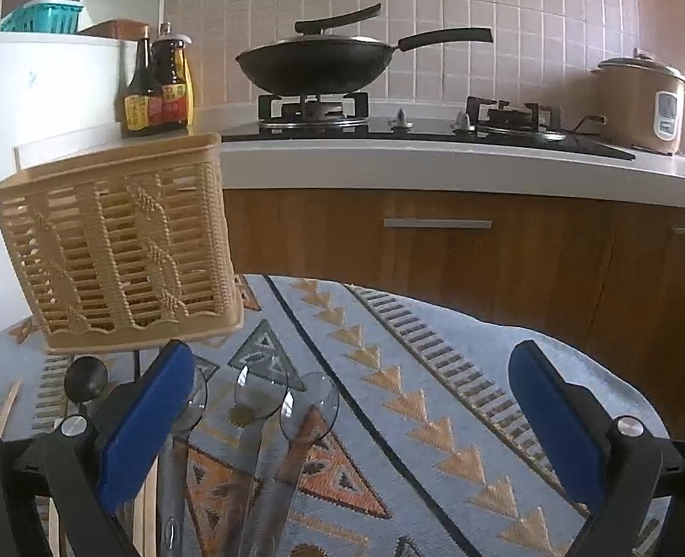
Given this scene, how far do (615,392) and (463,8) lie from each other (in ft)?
3.240

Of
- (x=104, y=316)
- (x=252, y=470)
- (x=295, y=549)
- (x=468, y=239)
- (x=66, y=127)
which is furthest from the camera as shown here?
(x=66, y=127)

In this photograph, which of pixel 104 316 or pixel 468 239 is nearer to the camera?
pixel 104 316

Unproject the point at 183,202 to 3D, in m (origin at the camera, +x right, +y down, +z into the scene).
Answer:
(-0.104, -0.048, 0.230)

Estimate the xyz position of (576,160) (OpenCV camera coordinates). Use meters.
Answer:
(0.318, -0.153, 0.429)

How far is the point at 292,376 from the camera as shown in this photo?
248mm

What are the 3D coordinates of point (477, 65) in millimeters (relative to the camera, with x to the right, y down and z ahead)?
(361, -563, 859)

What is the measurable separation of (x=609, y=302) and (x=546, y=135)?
333 mm

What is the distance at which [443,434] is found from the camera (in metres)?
0.201

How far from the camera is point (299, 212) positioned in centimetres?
48.3

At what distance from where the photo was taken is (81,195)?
20.2cm

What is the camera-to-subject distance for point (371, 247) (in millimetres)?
503

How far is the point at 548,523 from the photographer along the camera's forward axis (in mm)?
141

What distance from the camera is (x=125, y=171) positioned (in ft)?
0.675

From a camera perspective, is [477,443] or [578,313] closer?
[477,443]

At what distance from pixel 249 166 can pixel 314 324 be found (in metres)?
0.247

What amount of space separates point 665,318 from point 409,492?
67.3 centimetres

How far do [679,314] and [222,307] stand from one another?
30.41 inches

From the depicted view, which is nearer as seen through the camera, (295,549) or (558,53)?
(295,549)

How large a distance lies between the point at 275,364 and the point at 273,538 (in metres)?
0.129

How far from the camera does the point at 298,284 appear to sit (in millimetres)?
349

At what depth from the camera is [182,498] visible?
162mm

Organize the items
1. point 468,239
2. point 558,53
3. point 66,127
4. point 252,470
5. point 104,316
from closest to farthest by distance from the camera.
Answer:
point 252,470 < point 104,316 < point 468,239 < point 66,127 < point 558,53
